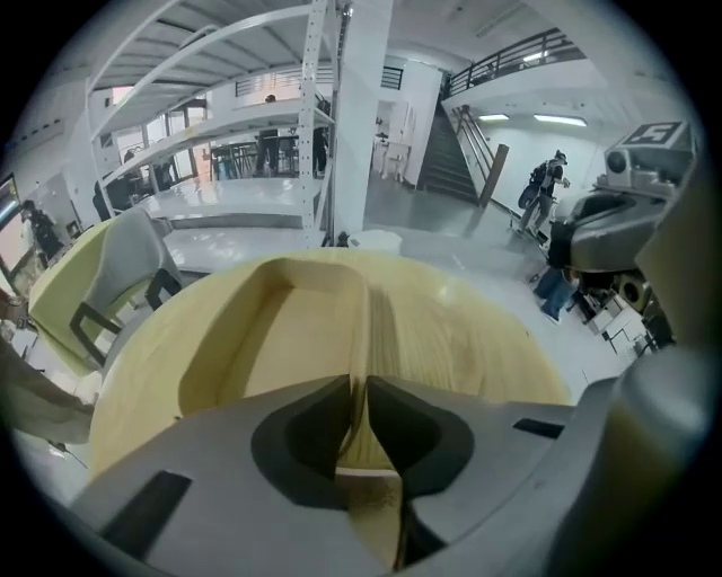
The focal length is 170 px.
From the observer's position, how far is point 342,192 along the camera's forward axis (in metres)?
1.05

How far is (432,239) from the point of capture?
1.45m

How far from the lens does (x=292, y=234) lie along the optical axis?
1345 millimetres

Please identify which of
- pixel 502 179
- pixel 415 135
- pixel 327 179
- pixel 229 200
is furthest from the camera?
pixel 502 179

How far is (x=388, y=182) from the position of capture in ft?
9.27

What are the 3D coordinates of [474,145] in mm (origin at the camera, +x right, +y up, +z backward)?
(2515, 3130, -2696)

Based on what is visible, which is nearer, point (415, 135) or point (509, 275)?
point (509, 275)

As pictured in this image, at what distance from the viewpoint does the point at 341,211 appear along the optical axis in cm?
114.8

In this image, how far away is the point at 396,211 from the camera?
1.67 meters

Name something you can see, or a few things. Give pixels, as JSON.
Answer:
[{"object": "container", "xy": [283, 328]}]

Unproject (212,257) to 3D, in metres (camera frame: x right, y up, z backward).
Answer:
(-1.142, 0.224, -1.056)

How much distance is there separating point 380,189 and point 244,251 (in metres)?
2.00

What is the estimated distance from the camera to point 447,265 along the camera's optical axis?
159.9 cm

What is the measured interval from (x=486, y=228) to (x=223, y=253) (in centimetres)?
283.4

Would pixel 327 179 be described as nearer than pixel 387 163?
Yes

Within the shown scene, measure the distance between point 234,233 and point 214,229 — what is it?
33.1 centimetres

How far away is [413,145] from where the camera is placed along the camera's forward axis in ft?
8.29

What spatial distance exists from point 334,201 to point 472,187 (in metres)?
3.37
